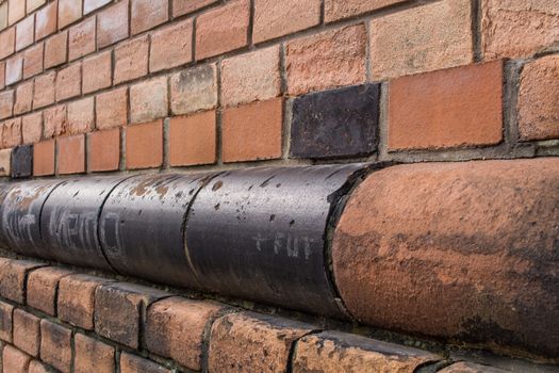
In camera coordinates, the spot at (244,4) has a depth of 107.4 cm.
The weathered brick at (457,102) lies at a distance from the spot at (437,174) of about 8.3 cm.
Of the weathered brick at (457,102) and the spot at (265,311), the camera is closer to the weathered brick at (457,102).
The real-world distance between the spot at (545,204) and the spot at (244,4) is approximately 50.5 cm.
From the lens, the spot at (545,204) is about 69.5 cm away.
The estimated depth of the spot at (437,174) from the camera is 77.9 cm.
